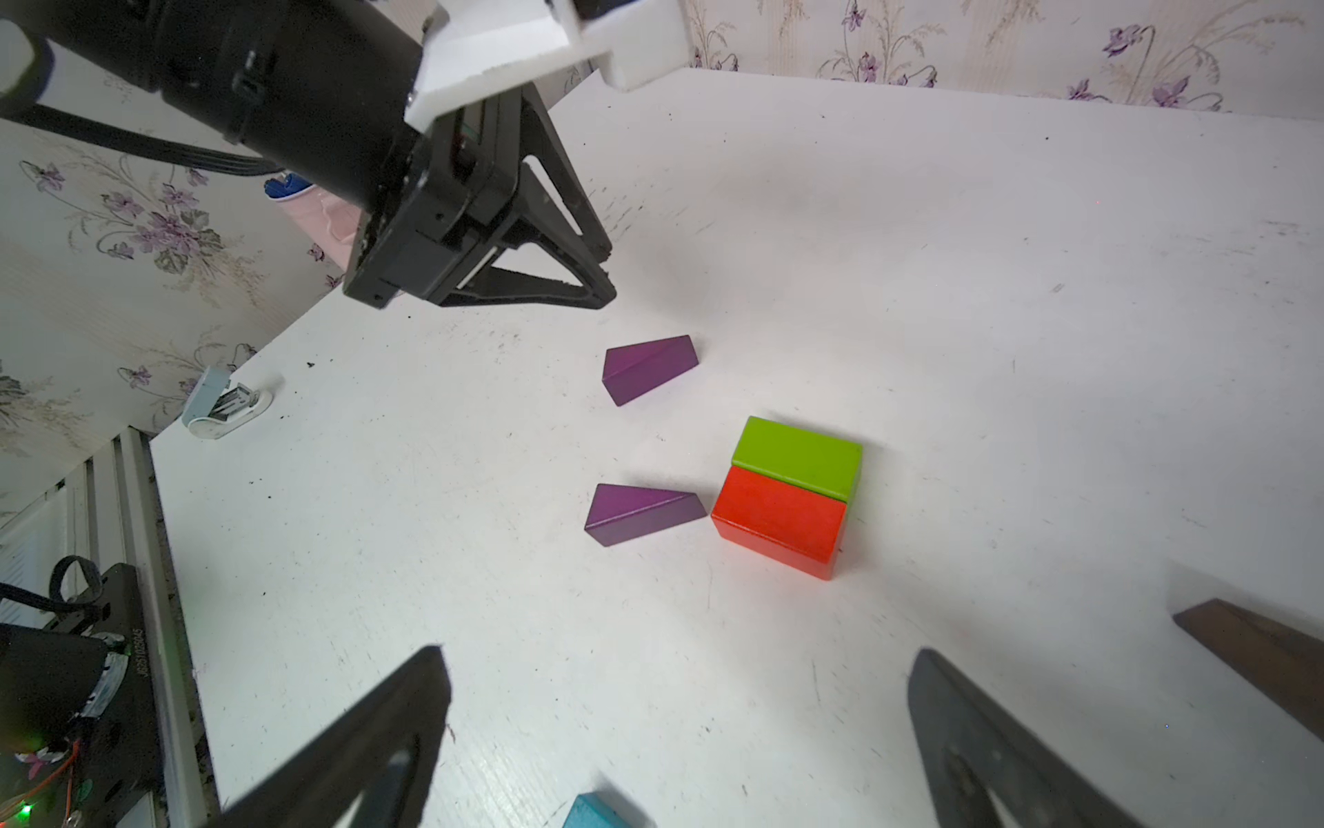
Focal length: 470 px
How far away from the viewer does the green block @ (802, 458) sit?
The green block @ (802, 458) lies at roughly 23.6 centimeters from the camera.
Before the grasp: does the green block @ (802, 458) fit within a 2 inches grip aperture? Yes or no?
yes
